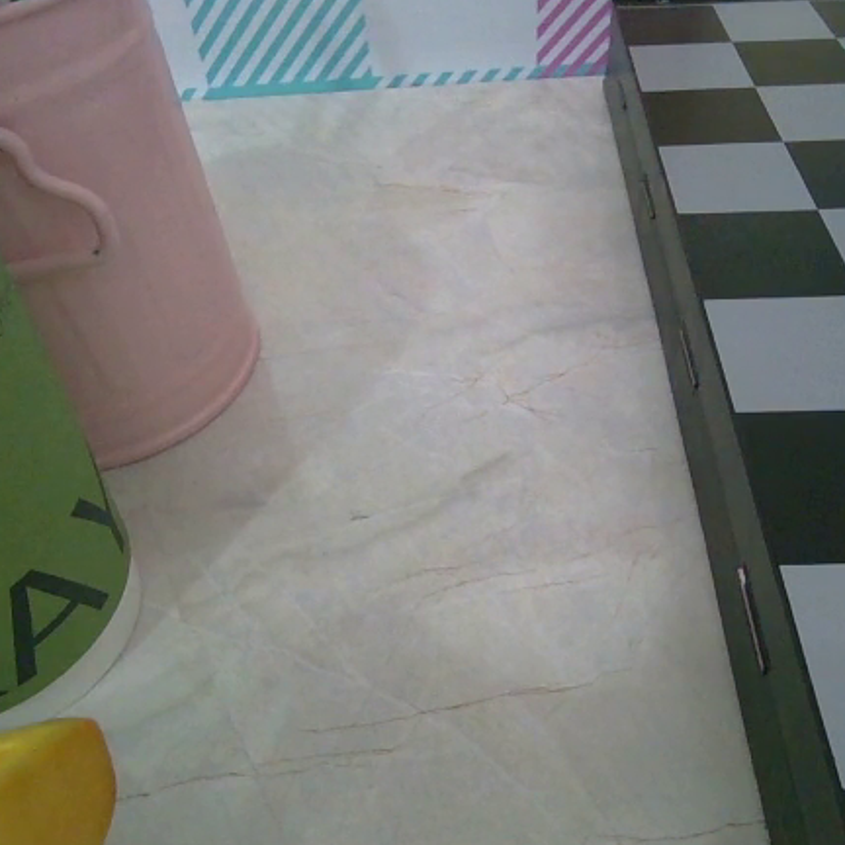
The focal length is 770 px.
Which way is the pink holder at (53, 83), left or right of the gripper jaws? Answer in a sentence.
To grasp the pink holder, the jaws have to slide left.
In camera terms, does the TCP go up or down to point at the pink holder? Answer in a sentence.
Pointing the TCP at the pink holder means moving it in the image up.
